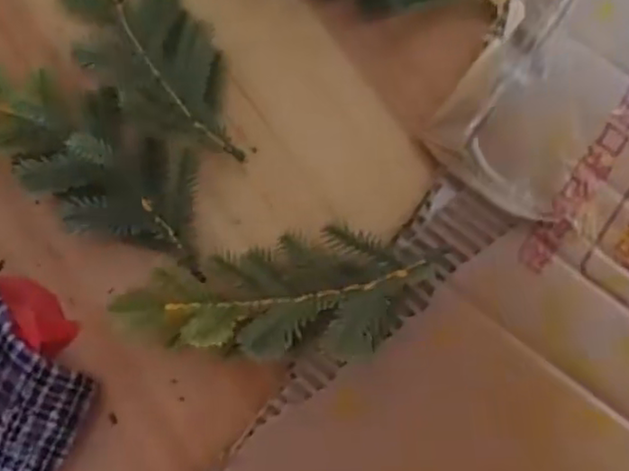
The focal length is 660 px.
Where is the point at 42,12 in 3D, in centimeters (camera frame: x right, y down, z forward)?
(-12.0, -9.8, 28.0)

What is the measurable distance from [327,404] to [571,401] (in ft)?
0.316

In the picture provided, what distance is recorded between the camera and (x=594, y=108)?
0.298m

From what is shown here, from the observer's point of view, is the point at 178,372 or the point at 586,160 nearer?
the point at 178,372

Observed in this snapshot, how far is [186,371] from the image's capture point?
0.259 metres

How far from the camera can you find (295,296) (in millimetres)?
252

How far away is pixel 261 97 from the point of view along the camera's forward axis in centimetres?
28.6

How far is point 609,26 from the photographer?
30.7cm

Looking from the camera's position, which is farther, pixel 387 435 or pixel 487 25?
pixel 487 25

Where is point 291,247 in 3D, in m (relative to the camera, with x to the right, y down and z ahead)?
(-0.010, 0.005, 0.254)

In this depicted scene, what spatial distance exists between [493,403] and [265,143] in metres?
0.141

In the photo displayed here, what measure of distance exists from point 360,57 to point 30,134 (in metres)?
0.143

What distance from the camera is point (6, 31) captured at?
275mm

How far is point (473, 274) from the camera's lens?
10.90 inches

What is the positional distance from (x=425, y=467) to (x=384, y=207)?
0.105m

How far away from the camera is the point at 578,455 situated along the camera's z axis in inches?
10.51

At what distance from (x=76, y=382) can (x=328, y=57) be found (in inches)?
6.79

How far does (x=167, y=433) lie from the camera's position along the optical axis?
9.87 inches

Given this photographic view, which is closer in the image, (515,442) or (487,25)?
(515,442)

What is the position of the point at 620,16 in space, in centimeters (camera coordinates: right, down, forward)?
(12.9, -9.3, 30.8)

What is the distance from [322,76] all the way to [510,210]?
97mm
